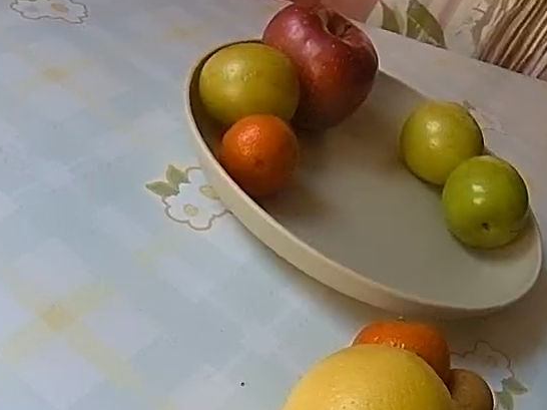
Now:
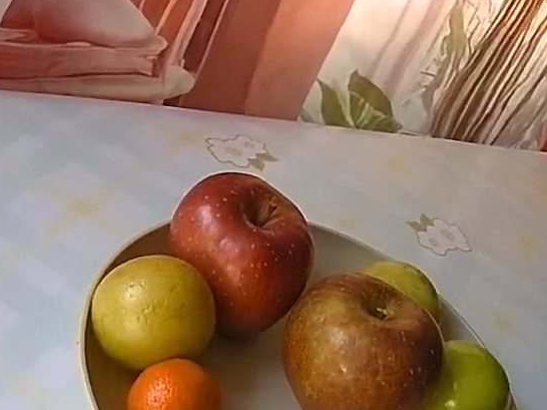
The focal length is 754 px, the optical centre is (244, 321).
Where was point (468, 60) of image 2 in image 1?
[515, 2]
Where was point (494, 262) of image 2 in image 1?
[525, 146]
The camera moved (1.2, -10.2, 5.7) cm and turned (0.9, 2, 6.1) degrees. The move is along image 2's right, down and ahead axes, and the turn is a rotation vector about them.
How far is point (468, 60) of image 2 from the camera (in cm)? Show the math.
In image 1: (515, 2)
Lens distortion: too large to triangulate
Estimated depth ≈ 64.7 cm
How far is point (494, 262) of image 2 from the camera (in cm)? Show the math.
In image 1: (525, 146)
Lens distortion: too large to triangulate
Estimated depth ≈ 46.5 cm
